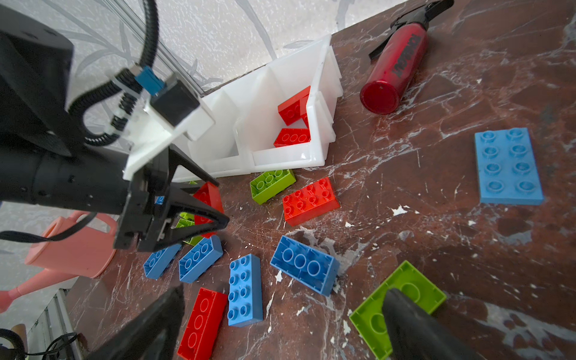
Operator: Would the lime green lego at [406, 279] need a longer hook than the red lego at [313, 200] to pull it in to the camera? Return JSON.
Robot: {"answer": "no"}
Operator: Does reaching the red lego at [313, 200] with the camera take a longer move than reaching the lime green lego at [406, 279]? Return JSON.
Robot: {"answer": "yes"}
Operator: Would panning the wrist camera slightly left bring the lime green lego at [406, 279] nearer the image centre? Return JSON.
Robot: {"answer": "no"}
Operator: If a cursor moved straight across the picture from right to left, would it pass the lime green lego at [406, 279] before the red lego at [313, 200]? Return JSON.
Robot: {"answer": "yes"}
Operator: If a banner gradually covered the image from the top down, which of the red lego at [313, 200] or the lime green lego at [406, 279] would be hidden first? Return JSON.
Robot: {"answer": "the red lego"}
